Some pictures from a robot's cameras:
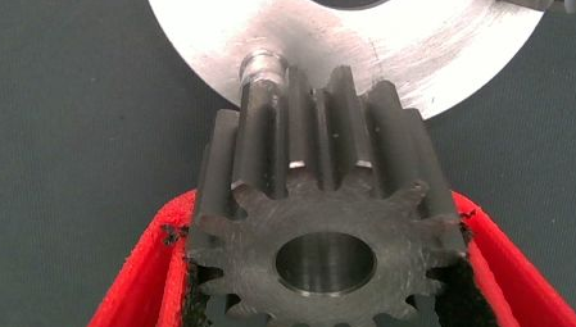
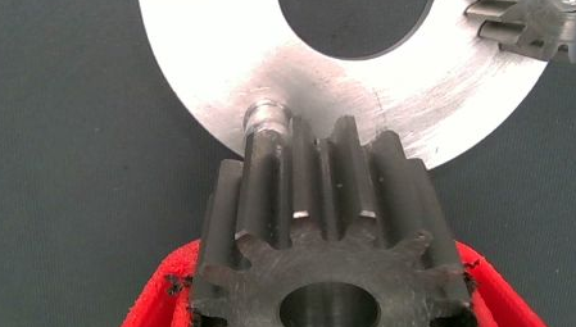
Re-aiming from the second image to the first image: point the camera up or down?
Down.
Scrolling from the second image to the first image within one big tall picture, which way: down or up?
Down.
